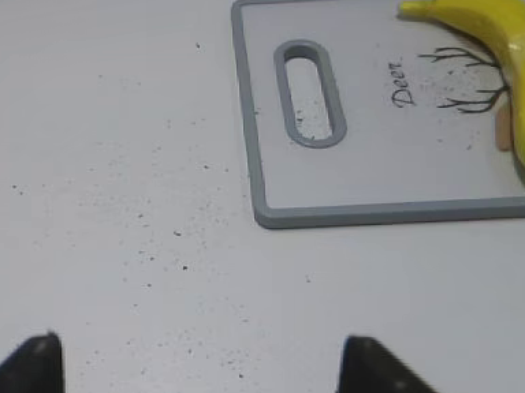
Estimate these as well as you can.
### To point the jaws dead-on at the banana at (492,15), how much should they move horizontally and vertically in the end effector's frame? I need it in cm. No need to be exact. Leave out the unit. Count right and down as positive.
(21, -3)

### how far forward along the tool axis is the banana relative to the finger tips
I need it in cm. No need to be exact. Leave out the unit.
38

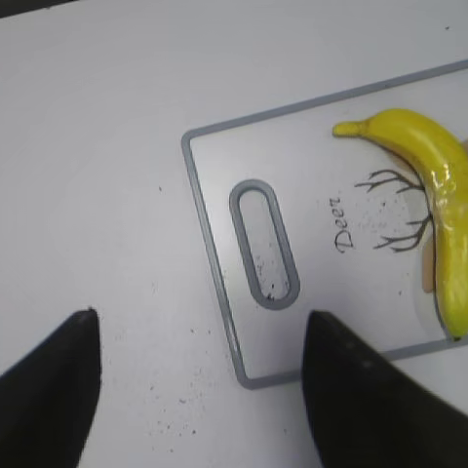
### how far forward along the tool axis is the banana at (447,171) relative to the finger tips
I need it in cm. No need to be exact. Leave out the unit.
25

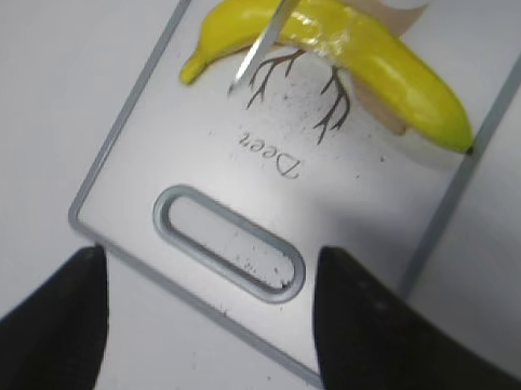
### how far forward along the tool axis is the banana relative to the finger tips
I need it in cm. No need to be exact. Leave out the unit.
22

